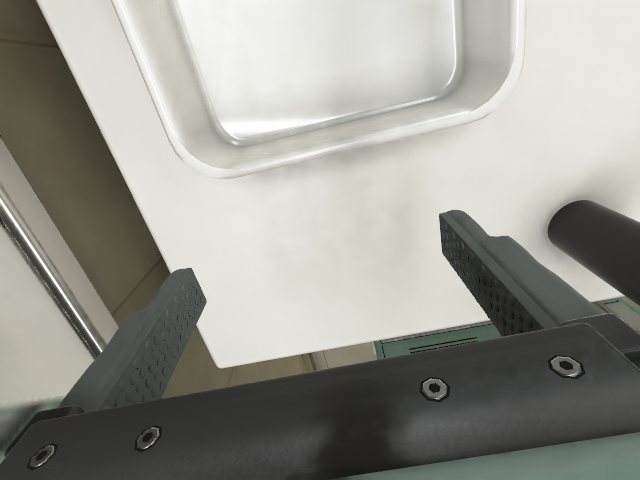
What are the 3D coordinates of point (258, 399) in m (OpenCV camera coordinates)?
(-0.011, 0.029, 0.062)

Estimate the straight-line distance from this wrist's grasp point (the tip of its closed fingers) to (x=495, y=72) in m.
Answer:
0.189

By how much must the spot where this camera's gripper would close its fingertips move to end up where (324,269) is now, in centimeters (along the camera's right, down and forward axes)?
(0.7, 2.4, 22.6)

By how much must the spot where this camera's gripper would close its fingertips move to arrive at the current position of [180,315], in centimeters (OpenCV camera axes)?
(-5.4, 2.1, -1.8)

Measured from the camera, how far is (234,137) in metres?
0.306

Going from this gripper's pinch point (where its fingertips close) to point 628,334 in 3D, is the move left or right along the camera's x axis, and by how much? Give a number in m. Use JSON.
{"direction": "right", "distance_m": 0.065}

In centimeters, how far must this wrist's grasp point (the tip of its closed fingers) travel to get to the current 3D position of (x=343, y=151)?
11.2

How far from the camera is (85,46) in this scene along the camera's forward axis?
283mm

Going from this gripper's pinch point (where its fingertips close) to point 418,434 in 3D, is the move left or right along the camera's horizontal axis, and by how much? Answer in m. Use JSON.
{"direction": "right", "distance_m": 0.016}

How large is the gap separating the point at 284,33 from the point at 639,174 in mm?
364

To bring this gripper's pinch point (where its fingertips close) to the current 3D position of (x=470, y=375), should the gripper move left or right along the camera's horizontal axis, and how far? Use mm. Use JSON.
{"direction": "right", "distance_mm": 27}

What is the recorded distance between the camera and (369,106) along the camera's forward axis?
0.295 m

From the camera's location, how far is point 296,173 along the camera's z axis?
1.086 ft

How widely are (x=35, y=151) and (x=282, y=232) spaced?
0.878ft

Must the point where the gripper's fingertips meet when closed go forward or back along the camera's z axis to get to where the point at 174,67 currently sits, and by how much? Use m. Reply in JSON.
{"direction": "forward", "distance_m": 0.092}

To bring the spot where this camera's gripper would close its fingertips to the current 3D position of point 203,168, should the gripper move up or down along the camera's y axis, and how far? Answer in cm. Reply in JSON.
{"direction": "up", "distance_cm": 6.0}

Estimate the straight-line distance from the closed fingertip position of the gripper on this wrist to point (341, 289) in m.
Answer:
0.244

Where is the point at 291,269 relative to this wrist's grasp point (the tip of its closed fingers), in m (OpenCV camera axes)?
(-0.030, 0.024, 0.225)

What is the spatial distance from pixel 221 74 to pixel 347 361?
138.4 cm

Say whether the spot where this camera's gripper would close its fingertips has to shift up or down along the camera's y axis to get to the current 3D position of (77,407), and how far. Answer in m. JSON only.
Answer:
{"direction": "down", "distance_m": 0.033}
